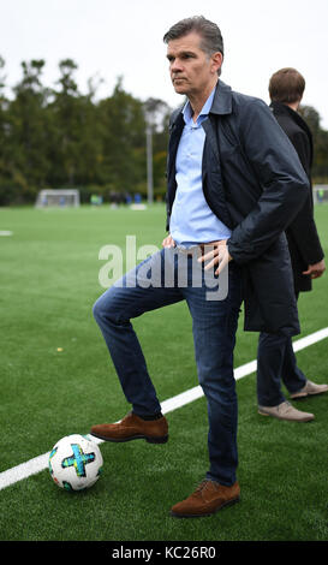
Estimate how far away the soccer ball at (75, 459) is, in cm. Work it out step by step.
Opposite edges: (75, 434), (75, 491)
Physical span ≈ 30.5 cm
Apparent span = 491 - 434 = 57 px
Focal length ≈ 590 px
Depth = focal length · physical span / apparent span = 590 · 30.5 / 57 = 315.7 cm
